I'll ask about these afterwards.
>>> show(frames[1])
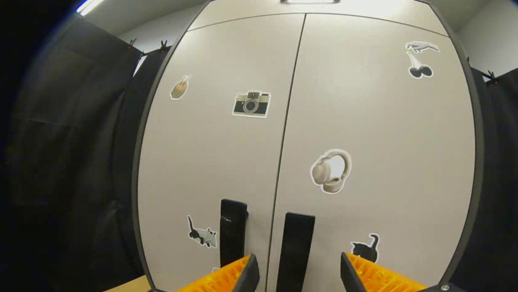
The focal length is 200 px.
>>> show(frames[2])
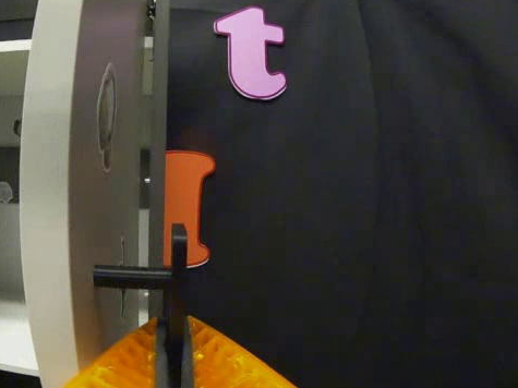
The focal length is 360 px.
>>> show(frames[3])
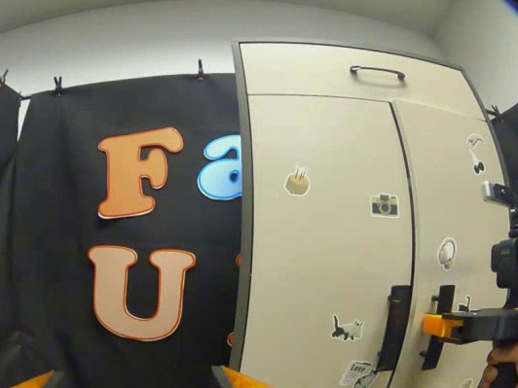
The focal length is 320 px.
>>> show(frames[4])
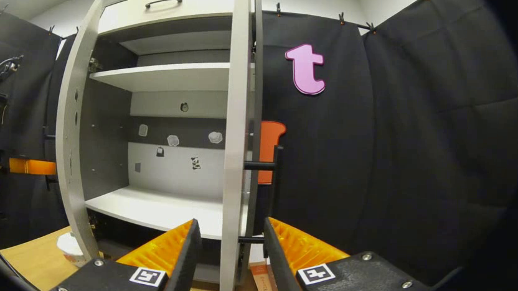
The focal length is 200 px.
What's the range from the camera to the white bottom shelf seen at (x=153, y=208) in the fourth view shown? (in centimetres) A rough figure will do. About 59 centimeters
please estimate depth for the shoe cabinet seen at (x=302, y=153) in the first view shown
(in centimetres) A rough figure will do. About 22 centimeters
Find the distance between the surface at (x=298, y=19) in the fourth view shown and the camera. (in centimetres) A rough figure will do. About 93 centimeters
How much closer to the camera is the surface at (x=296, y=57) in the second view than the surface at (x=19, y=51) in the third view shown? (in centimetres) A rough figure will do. 101 centimeters
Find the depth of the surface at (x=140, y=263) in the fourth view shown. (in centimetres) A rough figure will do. About 7 centimeters
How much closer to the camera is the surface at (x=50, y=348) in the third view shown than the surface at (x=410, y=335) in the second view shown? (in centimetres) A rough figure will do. 25 centimeters
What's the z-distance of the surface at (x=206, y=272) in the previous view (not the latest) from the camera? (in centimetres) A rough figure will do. About 85 centimeters
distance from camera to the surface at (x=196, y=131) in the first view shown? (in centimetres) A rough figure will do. About 28 centimeters
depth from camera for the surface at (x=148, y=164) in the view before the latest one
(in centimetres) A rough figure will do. About 88 centimeters
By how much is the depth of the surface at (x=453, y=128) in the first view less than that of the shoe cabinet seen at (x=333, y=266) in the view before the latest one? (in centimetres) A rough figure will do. 28 centimeters
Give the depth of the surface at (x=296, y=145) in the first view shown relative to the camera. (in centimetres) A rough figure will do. About 23 centimeters
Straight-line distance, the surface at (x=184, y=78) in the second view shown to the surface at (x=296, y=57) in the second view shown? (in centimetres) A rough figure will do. About 34 centimeters
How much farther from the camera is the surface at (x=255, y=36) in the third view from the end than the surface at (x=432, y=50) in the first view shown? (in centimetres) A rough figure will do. 71 centimeters
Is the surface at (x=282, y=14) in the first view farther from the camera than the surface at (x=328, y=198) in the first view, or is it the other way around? The surface at (x=282, y=14) in the first view
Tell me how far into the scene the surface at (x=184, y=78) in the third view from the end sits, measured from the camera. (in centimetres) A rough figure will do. About 85 centimeters
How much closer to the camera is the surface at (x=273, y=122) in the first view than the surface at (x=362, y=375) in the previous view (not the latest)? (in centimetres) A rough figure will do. 15 centimeters
